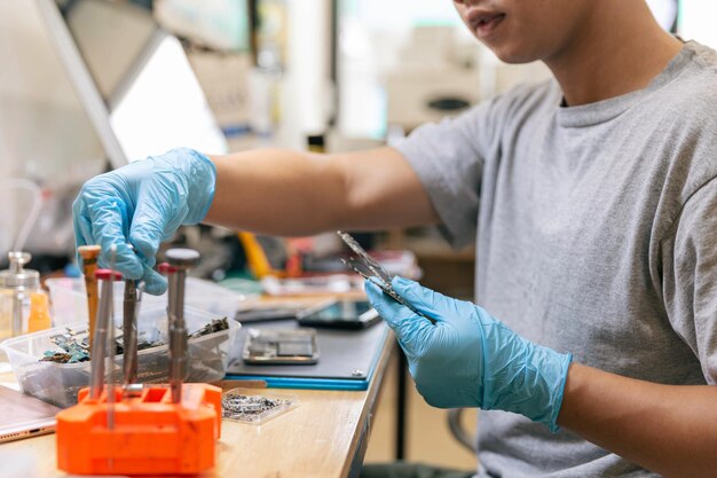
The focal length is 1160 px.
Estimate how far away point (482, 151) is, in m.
1.33
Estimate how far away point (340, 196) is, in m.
1.30
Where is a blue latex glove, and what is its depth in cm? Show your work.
Location: (471, 355)
Endpoints: (365, 289), (560, 404)
Size in the image = √((560 - 365)² + (404 - 289)²) = 226 px
Physical size ≈ 18.7 cm
Distance from the camera = focal length × physical size / size in the image = 1160 × 18.7 / 226 = 96.0 cm
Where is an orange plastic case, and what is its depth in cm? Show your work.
Location: (141, 432)
Endpoints: (57, 443), (220, 423)
Size in the image = √((220 - 57)² + (443 - 423)²) = 164 px
Physical size ≈ 11.4 cm
Distance from the camera = focal length × physical size / size in the image = 1160 × 11.4 / 164 = 80.6 cm
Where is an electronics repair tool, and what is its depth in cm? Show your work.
Location: (131, 329)
Endpoints: (128, 384), (132, 280)
Size in the image = √((132 - 128)² + (384 - 280)²) = 104 px
Physical size ≈ 8.1 cm
Distance from the camera = focal length × physical size / size in the image = 1160 × 8.1 / 104 = 90.3 cm
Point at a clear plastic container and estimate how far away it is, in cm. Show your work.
Location: (194, 298)
Endpoints: (52, 300), (246, 298)
Size in the image = √((246 - 52)² + (300 - 298)²) = 194 px
Physical size ≈ 19.5 cm
Distance from the camera = focal length × physical size / size in the image = 1160 × 19.5 / 194 = 116.6 cm
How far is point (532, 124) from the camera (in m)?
1.27
